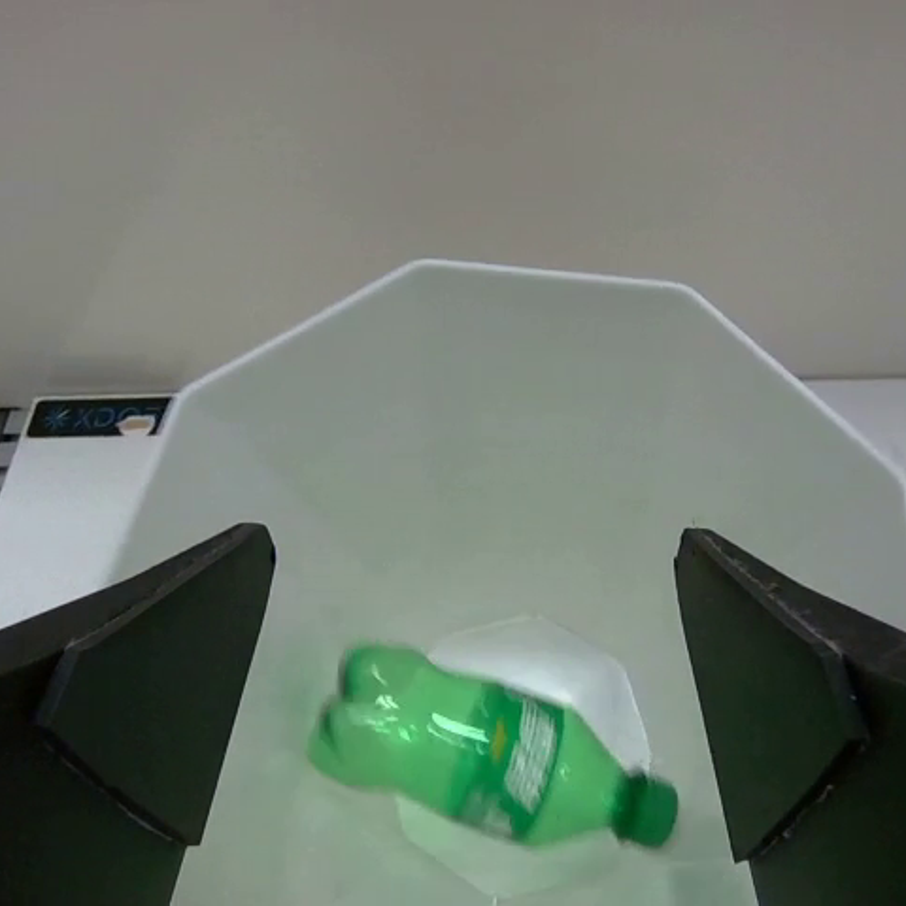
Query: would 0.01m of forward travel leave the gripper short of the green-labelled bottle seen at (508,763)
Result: Yes.
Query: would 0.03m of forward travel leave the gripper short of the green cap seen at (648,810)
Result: No.
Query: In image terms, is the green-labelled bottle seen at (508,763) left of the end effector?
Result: No.
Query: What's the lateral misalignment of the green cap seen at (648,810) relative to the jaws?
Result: 8.1cm to the right.
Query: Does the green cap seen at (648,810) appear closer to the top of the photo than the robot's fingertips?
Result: No.
